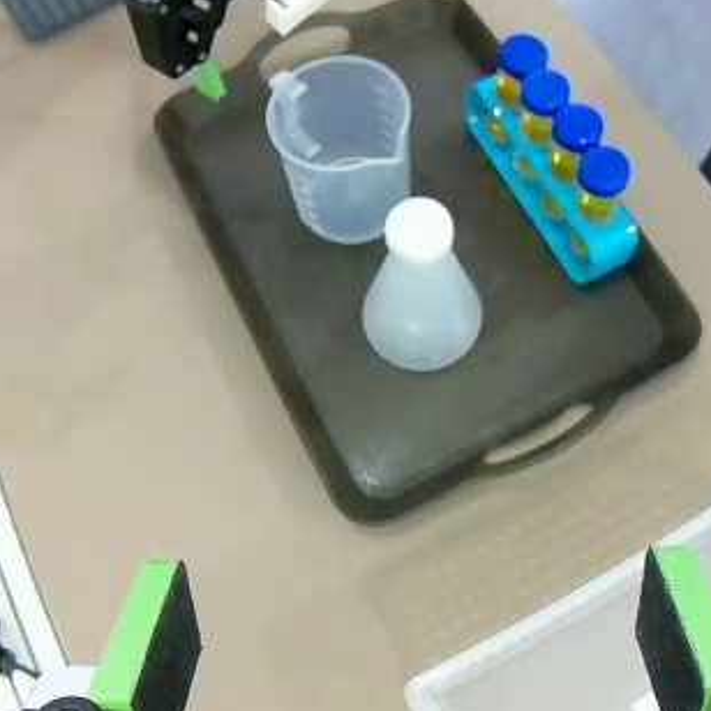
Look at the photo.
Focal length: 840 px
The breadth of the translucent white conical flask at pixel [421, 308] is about 6.3 centimetres.
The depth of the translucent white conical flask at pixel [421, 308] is 52.8 centimetres.
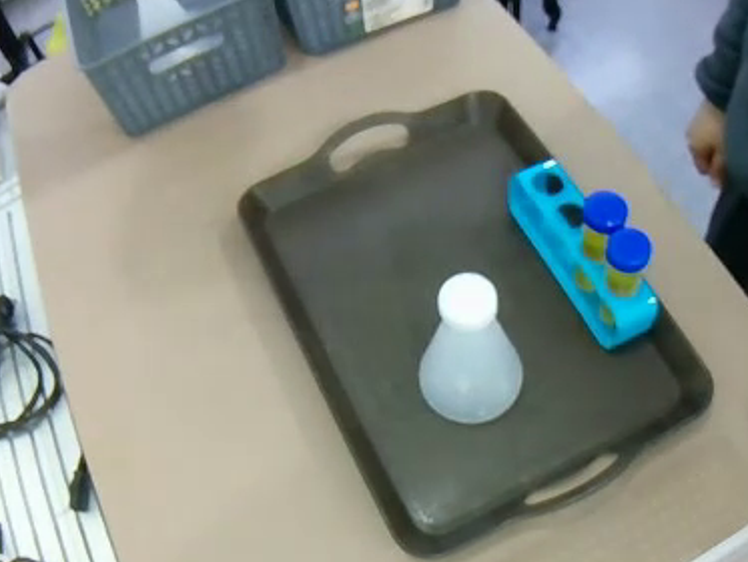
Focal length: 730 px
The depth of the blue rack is 60.3 centimetres.
